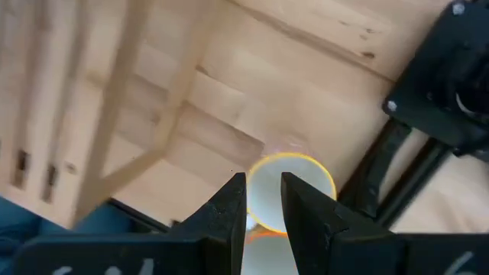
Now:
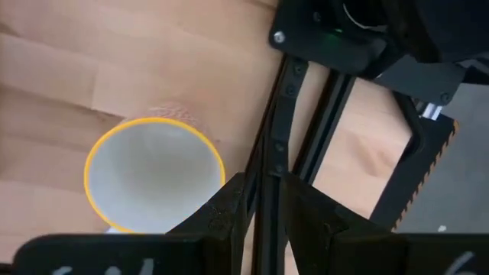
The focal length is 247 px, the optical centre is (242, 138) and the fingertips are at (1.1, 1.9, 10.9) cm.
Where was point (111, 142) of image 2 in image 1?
[267, 167]
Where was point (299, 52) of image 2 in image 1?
[406, 119]
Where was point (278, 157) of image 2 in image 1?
[370, 199]
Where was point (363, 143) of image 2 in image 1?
[450, 204]
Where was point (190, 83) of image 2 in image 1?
[309, 124]
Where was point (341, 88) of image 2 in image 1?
[437, 154]
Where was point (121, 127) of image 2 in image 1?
[275, 157]
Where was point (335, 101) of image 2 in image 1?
[429, 164]
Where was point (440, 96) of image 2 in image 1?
out of view
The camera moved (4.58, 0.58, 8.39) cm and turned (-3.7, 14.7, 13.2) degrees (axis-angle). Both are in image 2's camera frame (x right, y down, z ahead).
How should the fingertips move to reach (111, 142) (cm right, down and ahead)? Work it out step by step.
In image 1: (267, 167)
Lens distortion: small
Corrected for the turn = (267, 167) rotated by (3.7, -14.7, -13.2) degrees = (208, 152)
Shift in x = 208 − 111 = 97 px
Pixels from centre = 208 − 242 = -34 px
Depth = (focal length × move right − pixels from centre × move ahead) / shift = (247 × 4.58 − (-34) × 8.39) / 97 = (1131.26 − (-285.26)) / 97 = 1416.52 / 97 = 14.6 cm
Right of the camera = (x − centre x) × depth / focal length = (111 − 242) × 14.6 / 247 = -7.7 cm
Down from the camera = (y − centre y) × depth / focal length = (142 − 138) × 14.6 / 247 = 0.2 cm
From the fingertips = (right, down, depth) − fingertips = (-7.7, 0.2, 14.6) − (1.1, 1.9, 10.9) = (-8.8, -1.7, 3.7) cm
If I closed now, would that point be between the fingertips? no
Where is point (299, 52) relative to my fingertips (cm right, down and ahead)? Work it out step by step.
In image 1: (406, 119)
Lens distortion: small
Corrected for the turn = (406, 119) rotated by (3.7, -14.7, -13.2) degrees = (319, 80)
Shift in y = 80 − 52 = 28 px
Pixels from centre = 80 − 138 = -58 px
Depth = (focal length × move down − pixels from centre × move ahead) / shift = (247 × 0.58 − (-58) × 8.39) / 28 = (143.26 − (-486.62)) / 28 = 629.88 / 28 = 22.5 cm
Right of the camera = (x − centre x) × depth / focal length = (299 − 242) × 22.5 / 247 = 5.2 cm
Down from the camera = (y − centre y) × depth / focal length = (52 − 138) × 22.5 / 247 = -7.8 cm
From the fingertips = (right, down, depth) − fingertips = (5.2, -7.8, 22.5) − (1.1, 1.9, 10.9) = (4.1, -9.7, 11.6) cm
If I closed now, would that point be between the fingertips? no
